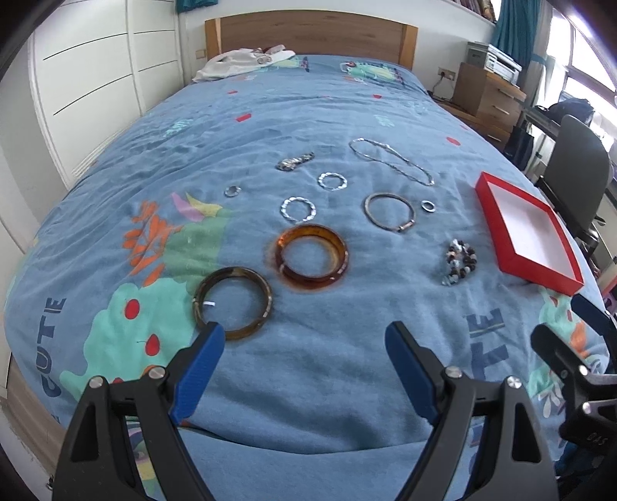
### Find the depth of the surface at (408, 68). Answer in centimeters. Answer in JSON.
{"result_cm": 122.7}

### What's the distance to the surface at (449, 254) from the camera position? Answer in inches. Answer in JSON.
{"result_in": 9.5}

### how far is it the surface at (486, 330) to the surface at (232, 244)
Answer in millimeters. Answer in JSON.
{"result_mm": 294}

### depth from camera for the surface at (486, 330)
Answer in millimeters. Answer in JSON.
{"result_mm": 190}

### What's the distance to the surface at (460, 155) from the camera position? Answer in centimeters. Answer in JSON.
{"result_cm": 43.2}

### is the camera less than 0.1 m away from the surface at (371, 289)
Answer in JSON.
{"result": false}

